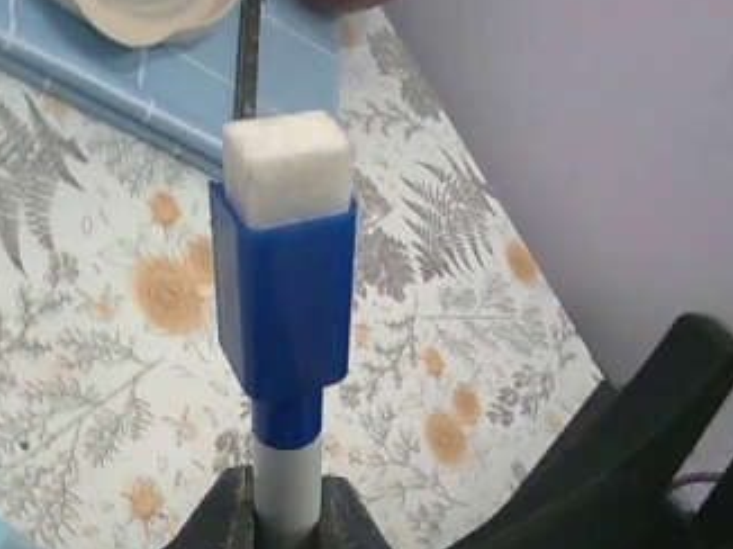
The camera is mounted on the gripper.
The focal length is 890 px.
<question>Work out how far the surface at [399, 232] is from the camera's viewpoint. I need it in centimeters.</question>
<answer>About 65.5 centimeters.</answer>
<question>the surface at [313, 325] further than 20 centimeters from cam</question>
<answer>No.</answer>
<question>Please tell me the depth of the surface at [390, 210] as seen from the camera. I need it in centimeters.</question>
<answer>About 65.7 centimeters.</answer>
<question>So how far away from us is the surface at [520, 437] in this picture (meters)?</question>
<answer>About 0.651 meters.</answer>
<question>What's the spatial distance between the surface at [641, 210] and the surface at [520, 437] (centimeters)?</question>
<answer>About 23.4 centimeters.</answer>
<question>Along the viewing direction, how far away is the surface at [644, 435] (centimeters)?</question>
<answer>About 23.0 centimeters.</answer>
